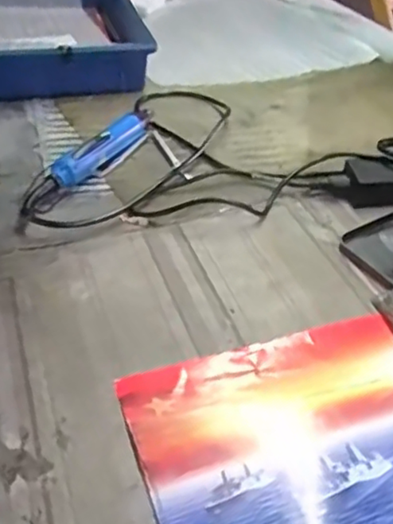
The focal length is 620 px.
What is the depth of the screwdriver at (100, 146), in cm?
76.7
